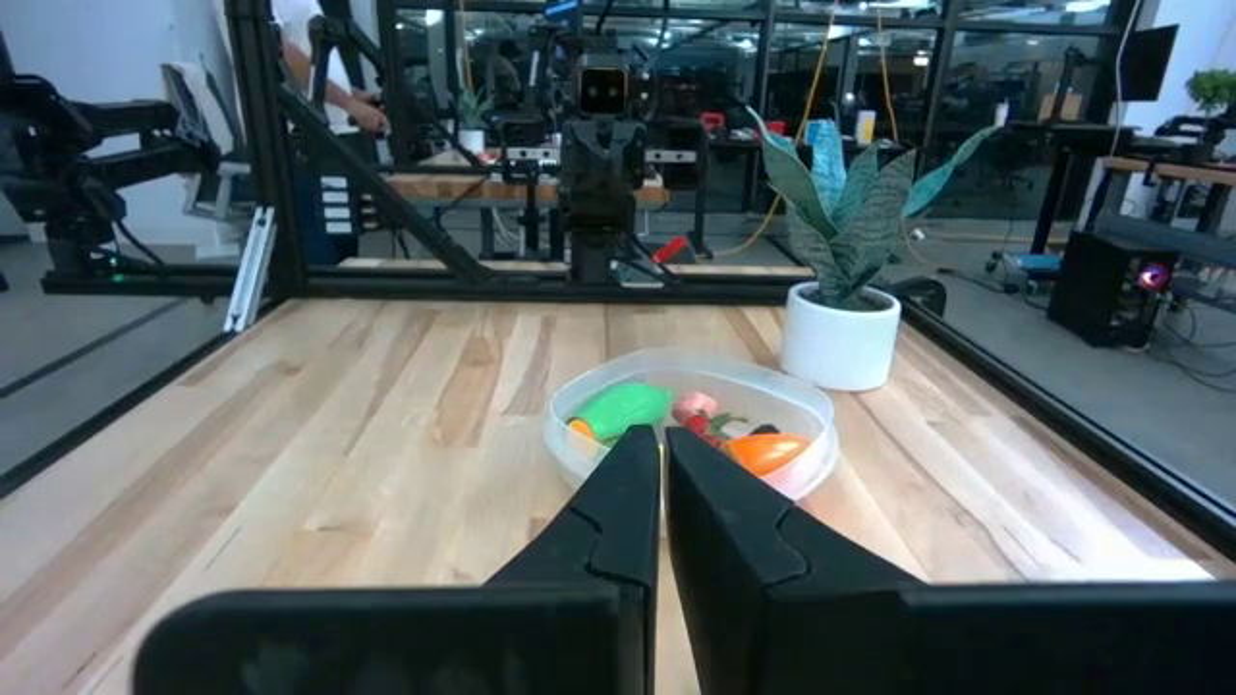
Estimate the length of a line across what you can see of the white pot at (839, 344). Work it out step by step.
Physical span ≈ 9.3 cm
Opposite edges: (785, 330), (895, 345)
Span in pixels = √((895 − 785)² + (345 − 330)²) = 111 px
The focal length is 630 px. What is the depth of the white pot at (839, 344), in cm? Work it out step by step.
Depth = focal length × physical span / span in pixels = 630 × 9.3 / 111 = 52.8 cm
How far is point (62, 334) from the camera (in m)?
2.632
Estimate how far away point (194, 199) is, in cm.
302.5
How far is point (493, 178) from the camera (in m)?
1.728
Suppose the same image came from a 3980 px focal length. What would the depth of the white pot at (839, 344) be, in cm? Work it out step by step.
Depth = focal length × physical span / span in pixels = 3980 × 9.3 / 111 = 333.5 cm
